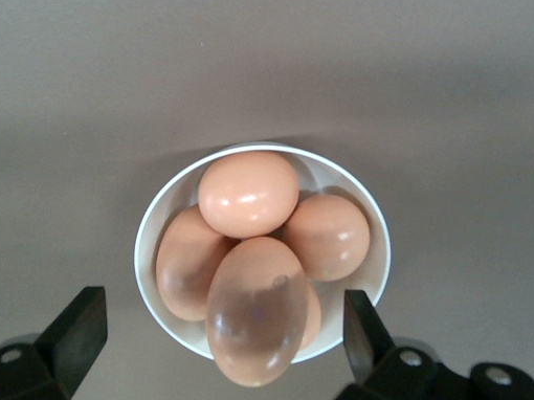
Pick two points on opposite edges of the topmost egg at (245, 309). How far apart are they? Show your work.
Real size ~ 4.2 cm
Endpoints: (208, 302), (307, 322)
Size in the image = sqrt((307 - 208)**2 + (322 - 302)**2) = 101 px
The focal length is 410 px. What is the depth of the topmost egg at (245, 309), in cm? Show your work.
Distance from the camera = focal length * real size / size in the image = 410 * 4.2 / 101 = 17.0 cm
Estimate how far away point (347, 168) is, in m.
0.222
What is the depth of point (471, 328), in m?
0.257
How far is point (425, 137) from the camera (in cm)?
21.9
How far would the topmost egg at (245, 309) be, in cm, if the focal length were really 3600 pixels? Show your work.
Distance from the camera = focal length * real size / size in the image = 3600 * 4.2 / 101 = 149.7 cm
